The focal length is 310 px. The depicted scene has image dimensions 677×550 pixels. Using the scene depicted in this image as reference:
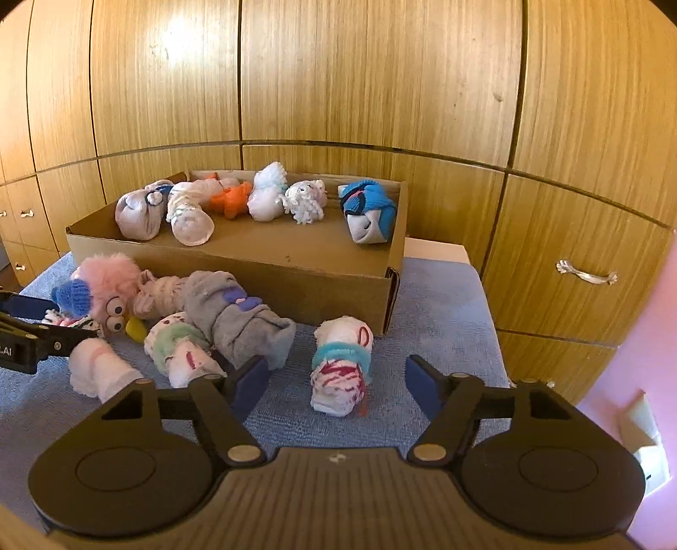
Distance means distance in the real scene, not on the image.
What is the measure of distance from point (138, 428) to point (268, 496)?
0.035 metres

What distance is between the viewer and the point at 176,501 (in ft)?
0.131

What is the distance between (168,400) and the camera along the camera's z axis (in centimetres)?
7.3

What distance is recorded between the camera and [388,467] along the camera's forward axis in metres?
0.052

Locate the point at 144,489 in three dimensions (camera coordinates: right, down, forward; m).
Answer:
(-0.036, 0.037, 0.040)

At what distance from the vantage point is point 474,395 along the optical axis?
79 millimetres

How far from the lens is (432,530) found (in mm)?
38

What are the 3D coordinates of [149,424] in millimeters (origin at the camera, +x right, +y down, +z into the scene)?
(-44, 31, 57)

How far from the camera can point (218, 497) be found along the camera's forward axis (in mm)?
43

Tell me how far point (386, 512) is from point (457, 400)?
0.139 ft

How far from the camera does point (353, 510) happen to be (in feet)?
0.140

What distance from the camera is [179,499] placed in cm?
4.0

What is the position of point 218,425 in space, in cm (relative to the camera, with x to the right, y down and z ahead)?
(-2.9, 3.1, 6.4)

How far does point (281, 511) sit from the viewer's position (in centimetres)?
4.2

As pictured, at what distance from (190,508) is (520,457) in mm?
62

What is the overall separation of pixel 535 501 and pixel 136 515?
7.0cm
